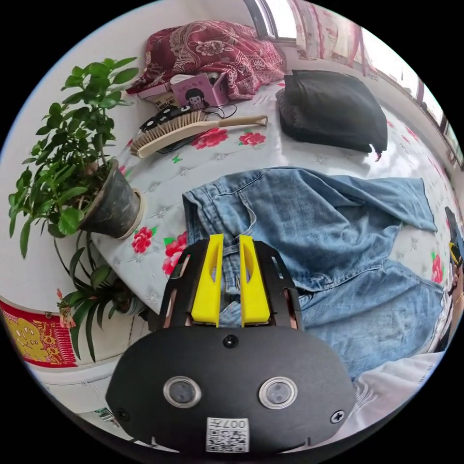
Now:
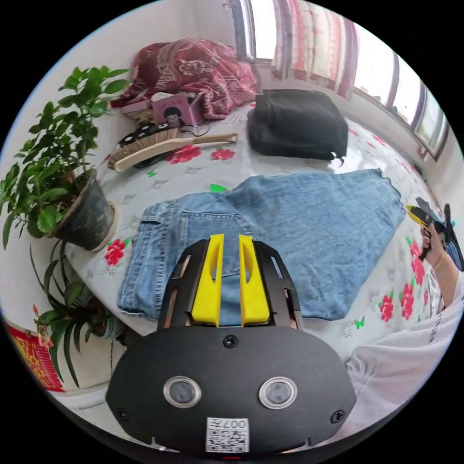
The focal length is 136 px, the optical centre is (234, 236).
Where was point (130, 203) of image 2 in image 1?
[156, 191]
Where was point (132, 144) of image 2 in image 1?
[154, 129]
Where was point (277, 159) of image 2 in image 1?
[311, 146]
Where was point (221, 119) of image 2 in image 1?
[247, 99]
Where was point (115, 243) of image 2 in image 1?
[142, 231]
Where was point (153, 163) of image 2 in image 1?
[178, 147]
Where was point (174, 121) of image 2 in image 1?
[197, 103]
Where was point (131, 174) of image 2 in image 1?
[155, 160]
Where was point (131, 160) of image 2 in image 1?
[154, 146]
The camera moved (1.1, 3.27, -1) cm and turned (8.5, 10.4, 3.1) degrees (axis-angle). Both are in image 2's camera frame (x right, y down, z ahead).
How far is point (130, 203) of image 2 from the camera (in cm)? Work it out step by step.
In image 1: (156, 191)
Lens distortion: too large to triangulate
Depth ≈ 40.2 cm
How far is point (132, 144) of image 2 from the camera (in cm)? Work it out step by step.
In image 1: (154, 129)
Lens distortion: too large to triangulate
Depth ≈ 42.9 cm
